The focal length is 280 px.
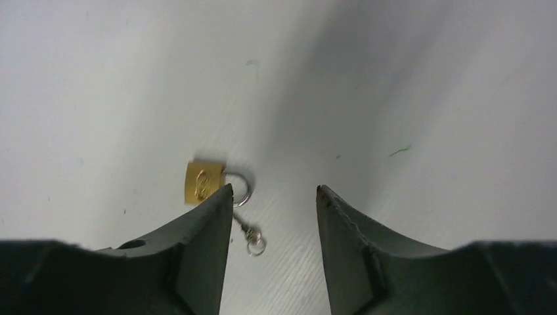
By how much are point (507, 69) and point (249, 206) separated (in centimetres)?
21.6

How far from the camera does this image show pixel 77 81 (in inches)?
10.61

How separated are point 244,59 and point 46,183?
238 millimetres

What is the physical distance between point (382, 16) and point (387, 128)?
3.30 inches

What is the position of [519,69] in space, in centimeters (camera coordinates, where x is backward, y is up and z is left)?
(-19.6, 6.2, -16.9)

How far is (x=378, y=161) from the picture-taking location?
0.22 m

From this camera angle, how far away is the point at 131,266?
0.05m

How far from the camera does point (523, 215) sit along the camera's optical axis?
202mm

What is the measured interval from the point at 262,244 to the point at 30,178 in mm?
250

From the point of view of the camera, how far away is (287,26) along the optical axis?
0.743 feet

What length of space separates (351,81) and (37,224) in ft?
1.11

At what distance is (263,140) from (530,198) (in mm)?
200

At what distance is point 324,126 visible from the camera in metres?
0.23

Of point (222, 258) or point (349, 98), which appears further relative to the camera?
point (349, 98)

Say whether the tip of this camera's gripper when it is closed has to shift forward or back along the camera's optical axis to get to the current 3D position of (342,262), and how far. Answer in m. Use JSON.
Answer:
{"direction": "back", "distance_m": 0.050}

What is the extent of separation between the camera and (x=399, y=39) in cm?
21.0

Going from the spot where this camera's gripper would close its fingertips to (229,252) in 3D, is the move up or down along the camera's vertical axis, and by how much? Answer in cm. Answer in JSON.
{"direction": "down", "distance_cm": 6.6}

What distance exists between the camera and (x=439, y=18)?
0.669 feet

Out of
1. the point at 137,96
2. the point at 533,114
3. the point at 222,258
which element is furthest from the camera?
the point at 137,96

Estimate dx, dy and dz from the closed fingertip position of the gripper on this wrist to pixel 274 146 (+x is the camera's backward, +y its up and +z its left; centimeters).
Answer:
(-8.5, 2.7, 0.1)

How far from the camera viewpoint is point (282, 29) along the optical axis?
227 millimetres

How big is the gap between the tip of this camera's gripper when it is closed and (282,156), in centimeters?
8.7

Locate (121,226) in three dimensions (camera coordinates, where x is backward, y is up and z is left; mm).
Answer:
(-270, -65, 149)

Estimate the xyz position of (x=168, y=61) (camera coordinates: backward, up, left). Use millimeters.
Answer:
(-249, 86, 96)

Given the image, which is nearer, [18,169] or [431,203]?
[431,203]

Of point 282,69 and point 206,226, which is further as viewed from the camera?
point 282,69

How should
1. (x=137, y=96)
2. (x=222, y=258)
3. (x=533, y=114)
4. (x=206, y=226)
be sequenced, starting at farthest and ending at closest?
(x=137, y=96)
(x=533, y=114)
(x=222, y=258)
(x=206, y=226)
